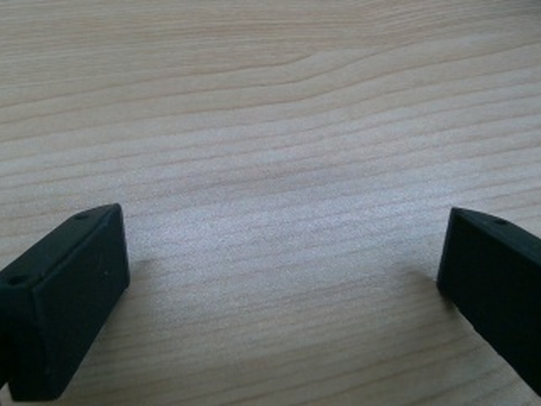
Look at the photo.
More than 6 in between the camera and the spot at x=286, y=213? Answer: no
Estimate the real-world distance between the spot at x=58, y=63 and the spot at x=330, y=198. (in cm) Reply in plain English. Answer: Straight-line distance, the spot at x=58, y=63 to the spot at x=330, y=198: 11.5 cm.
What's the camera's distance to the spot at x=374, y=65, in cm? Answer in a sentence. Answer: The estimated depth of the spot at x=374, y=65 from the camera is 14.4 cm.
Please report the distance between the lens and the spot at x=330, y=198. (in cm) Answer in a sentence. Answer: The depth of the spot at x=330, y=198 is 11.7 cm.
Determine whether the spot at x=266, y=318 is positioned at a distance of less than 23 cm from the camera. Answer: yes
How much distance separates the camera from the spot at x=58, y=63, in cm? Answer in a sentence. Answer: From the viewpoint of this photo, the spot at x=58, y=63 is 13.6 cm away.
